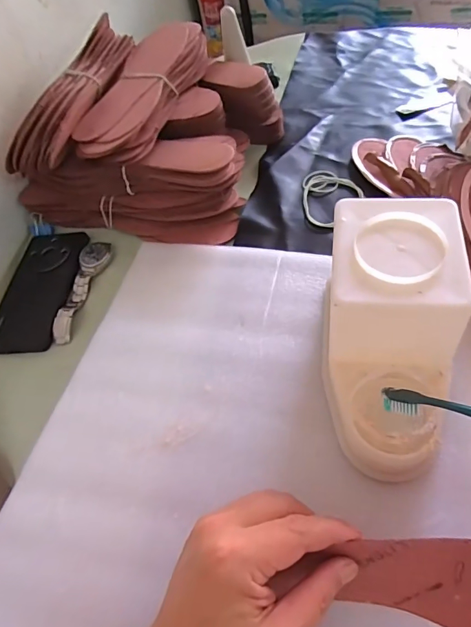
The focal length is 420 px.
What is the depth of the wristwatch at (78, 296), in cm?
48.7
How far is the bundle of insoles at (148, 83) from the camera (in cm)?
51.4
